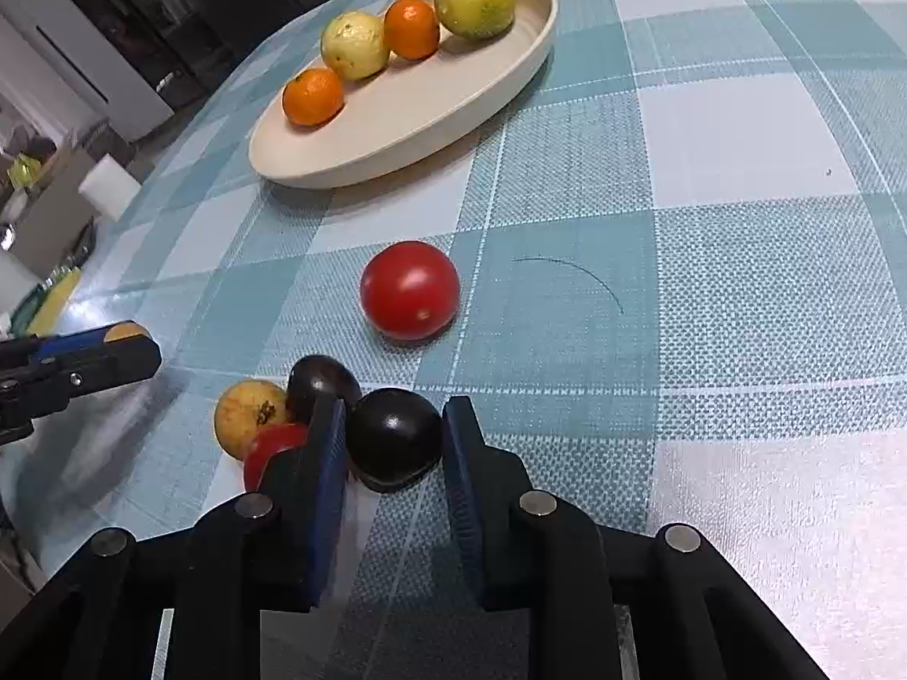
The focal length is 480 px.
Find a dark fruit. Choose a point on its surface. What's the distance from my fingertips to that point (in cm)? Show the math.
Where the fingertips would meet: at (395, 430), depth ≈ 12.9 cm
Dark fruit: at (319, 375), depth ≈ 13.6 cm
Ahead = object depth − fingertip depth = 13.6 − 12.9 = 0.7 cm
Right of the fingertips ≈ -2.2 cm
Down from the fingertips ≈ -1.4 cm
Distance = √(ahead² + right² + down²) = √(0.7² + (-2.2)² + (-1.4)²) = 2.7 cm
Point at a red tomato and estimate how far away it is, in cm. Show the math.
Location: (410, 286)
Edge pixels: (365, 313), (454, 268)
Size in the image = √((454 − 365)² + (313 − 268)²) = 100 px
Real size ≈ 3.0 cm
Depth = focal length × real size / size in the image = 480 × 3.0 / 100 = 14.4 cm
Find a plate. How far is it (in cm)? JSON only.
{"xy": [397, 116], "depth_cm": 24.9}
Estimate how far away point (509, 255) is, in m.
0.157
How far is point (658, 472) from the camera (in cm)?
9.4
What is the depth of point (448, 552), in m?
0.110
